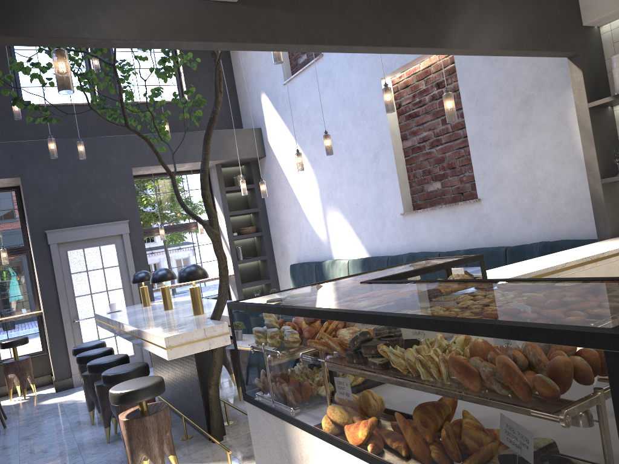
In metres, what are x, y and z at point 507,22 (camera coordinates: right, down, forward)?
(1.29, -1.40, 3.49)

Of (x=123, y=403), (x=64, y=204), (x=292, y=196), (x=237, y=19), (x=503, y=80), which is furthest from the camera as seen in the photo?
(x=292, y=196)

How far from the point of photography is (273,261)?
373 inches

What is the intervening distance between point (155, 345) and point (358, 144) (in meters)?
4.03

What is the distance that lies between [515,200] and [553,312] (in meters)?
4.03

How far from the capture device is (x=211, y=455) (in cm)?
412

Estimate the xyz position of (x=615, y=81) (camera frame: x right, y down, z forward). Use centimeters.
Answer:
(211, -108, 370)

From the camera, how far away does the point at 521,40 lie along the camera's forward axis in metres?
3.54

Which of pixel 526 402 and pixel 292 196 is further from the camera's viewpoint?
pixel 292 196

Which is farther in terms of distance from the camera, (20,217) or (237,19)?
(20,217)

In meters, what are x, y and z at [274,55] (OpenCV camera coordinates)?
(-0.27, -1.40, 4.12)

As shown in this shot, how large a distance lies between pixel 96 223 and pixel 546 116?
20.1ft

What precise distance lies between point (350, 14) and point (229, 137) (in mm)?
6208

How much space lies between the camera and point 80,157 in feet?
22.0

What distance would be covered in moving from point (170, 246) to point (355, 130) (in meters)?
3.97

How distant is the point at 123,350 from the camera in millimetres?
7822

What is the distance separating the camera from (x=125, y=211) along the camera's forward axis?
7.99m

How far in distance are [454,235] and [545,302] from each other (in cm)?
448

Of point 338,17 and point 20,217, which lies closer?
point 338,17

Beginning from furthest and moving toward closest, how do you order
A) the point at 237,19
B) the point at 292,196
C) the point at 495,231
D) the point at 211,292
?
the point at 211,292 > the point at 292,196 > the point at 495,231 > the point at 237,19

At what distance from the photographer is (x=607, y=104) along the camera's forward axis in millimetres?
3851

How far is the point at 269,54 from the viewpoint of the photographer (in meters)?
8.51

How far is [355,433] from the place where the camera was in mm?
1613
